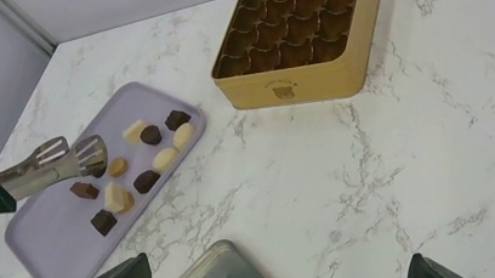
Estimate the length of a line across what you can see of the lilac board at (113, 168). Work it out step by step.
Actual size ~ 31.1 cm
Opposite edges: (31, 274), (170, 97)
Apparent size = sqrt((170 - 31)**2 + (274 - 97)**2) = 225 px
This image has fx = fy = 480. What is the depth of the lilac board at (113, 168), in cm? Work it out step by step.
Distance from the camera = focal length * actual size / apparent size = 480 * 31.1 / 225 = 66.3 cm
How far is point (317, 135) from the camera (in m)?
0.54
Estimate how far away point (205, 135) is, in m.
0.62
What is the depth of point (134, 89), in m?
0.74
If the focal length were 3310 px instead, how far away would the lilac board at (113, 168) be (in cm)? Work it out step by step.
Distance from the camera = focal length * actual size / apparent size = 3310 * 31.1 / 225 = 457.5 cm
